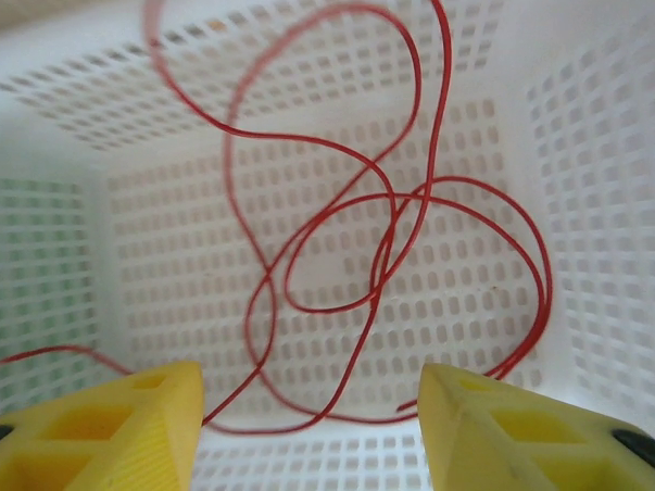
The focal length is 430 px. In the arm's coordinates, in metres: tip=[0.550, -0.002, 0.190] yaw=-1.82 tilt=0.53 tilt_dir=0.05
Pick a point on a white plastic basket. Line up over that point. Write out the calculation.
White plastic basket: at (101, 238)
Spot straight below the gripper: (357, 295)
Error right in the image ≈ -0.170 m
Error up in the image ≈ 0.034 m
Image right, in the arm's axes = (cos(yaw), sin(yaw)) = (cos(-1.82), sin(-1.82)) = (-0.247, -0.969)
Image up, in the arm's axes = (-sin(yaw), cos(yaw)) = (0.969, -0.247)
Move = error right × image right + error up × image up = -0.170 × (-0.247, -0.969) + 0.034 × (0.969, -0.247) = (0.075, 0.156) m
Target = tip + move = (0.550, -0.002) + (0.075, 0.156) = (0.625, 0.154) m
Distance to move = √(0.075² + 0.156²) = 0.173 m
Already lined up (within 0.02 m)? 0.173 ≥ 0.02, so no
